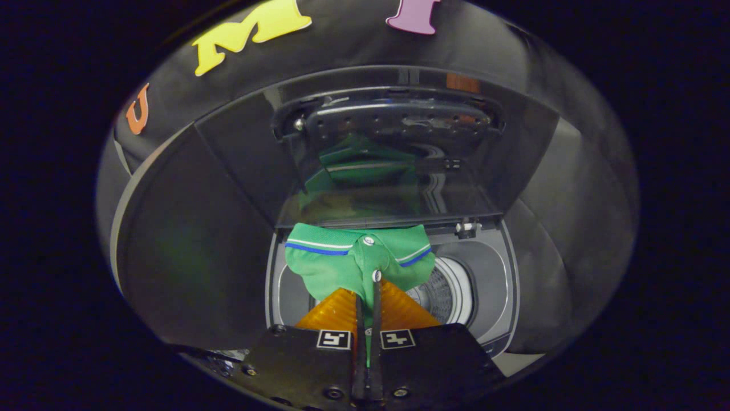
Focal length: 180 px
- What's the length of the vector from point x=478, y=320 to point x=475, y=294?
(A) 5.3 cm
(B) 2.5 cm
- A
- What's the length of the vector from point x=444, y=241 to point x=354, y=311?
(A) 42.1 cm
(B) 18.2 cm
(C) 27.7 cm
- B
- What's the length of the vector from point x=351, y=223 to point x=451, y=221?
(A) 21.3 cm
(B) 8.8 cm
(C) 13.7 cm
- C
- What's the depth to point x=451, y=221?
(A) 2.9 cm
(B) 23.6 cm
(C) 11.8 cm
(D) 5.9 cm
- B
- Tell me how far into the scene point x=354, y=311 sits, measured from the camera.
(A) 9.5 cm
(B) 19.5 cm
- A
